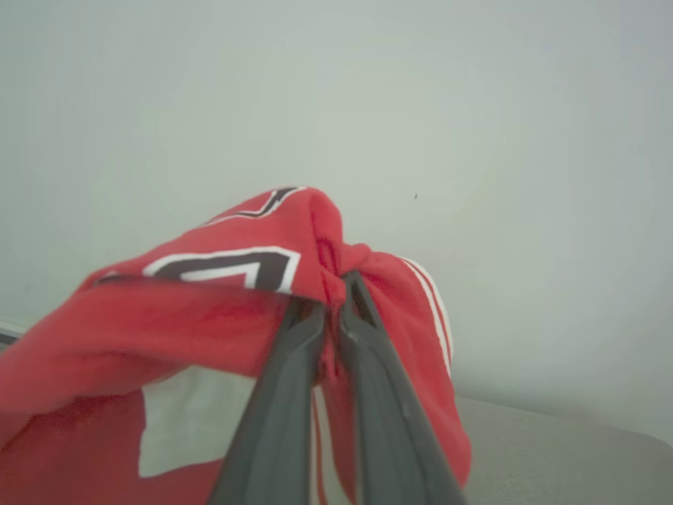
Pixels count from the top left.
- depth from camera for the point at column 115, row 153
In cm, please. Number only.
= 46.4
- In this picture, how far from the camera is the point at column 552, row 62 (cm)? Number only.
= 43.8
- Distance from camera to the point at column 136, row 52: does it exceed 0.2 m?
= yes
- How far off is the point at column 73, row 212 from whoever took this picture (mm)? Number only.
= 501
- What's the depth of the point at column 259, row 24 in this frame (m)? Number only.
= 0.405
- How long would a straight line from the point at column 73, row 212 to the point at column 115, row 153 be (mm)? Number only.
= 129
